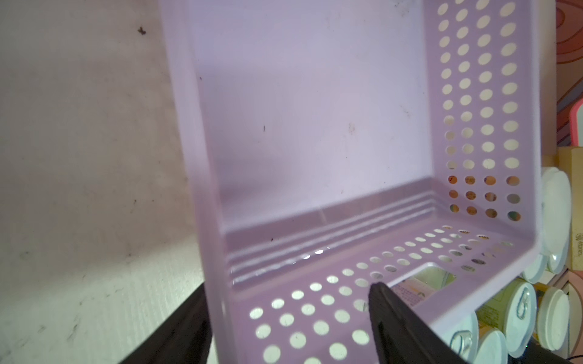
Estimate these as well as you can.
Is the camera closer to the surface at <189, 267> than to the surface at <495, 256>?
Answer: yes
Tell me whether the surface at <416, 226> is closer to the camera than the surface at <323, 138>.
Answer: no
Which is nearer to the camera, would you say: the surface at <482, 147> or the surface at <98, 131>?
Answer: the surface at <98, 131>
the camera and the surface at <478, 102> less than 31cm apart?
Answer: yes
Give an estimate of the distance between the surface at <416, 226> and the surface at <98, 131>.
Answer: 26.2cm
